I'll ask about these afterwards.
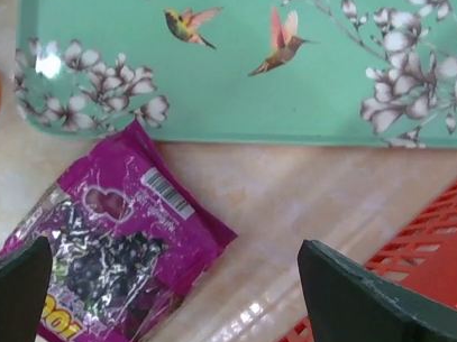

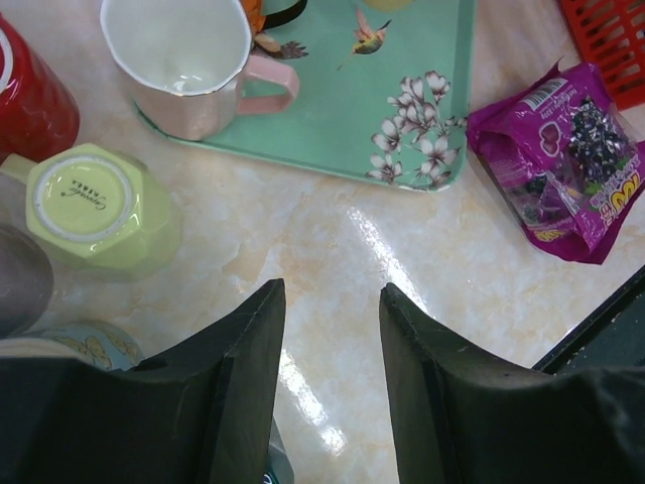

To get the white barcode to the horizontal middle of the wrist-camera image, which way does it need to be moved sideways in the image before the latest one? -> right
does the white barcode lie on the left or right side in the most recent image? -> right
